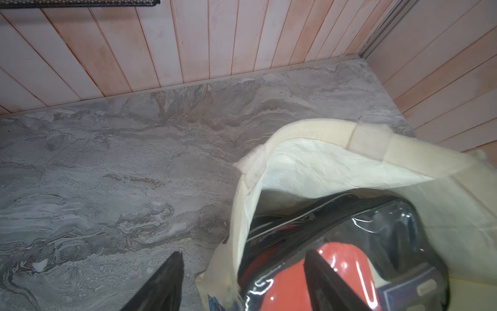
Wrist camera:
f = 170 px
<question>How far away from the fingertips is the canvas bag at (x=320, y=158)? A rough figure will do.</question>
<answer>17 cm</answer>
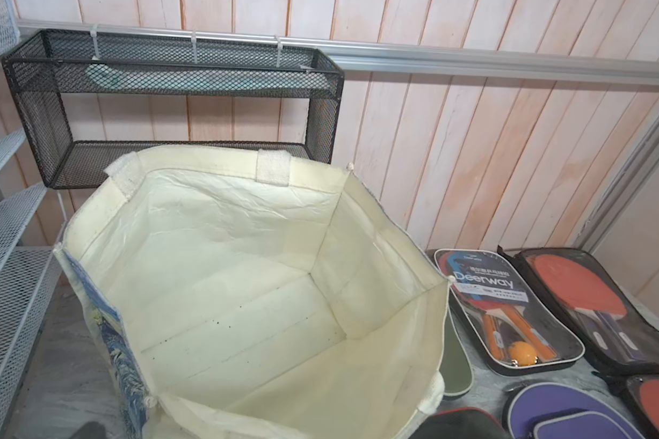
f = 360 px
<question>How far away from the fingertips is the canvas bag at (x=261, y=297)? A rough figure will do.</question>
<answer>40 cm</answer>
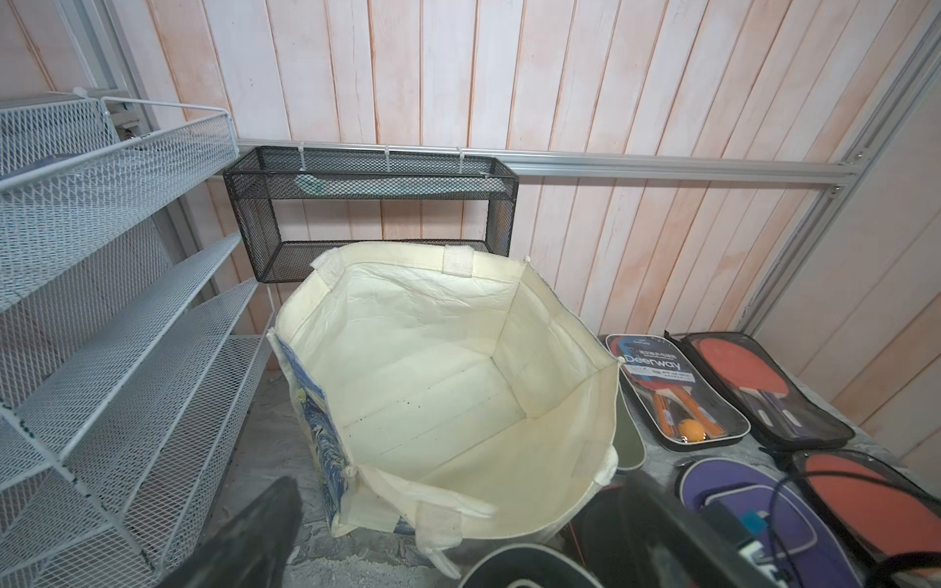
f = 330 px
<question>How far away from the fingertips is the canvas bag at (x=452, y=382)? A rough figure will do.</question>
<answer>41 cm</answer>
